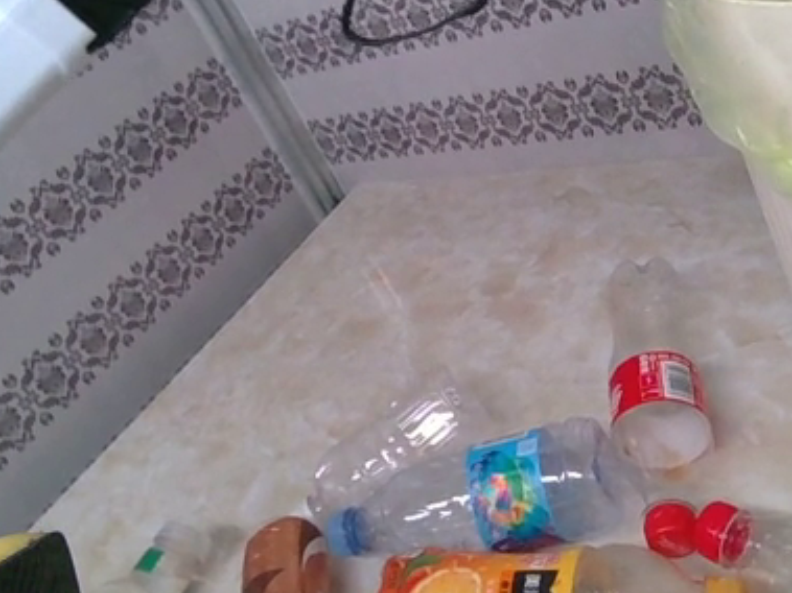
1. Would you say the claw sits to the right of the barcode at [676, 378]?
No
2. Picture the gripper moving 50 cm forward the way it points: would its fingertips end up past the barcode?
Yes
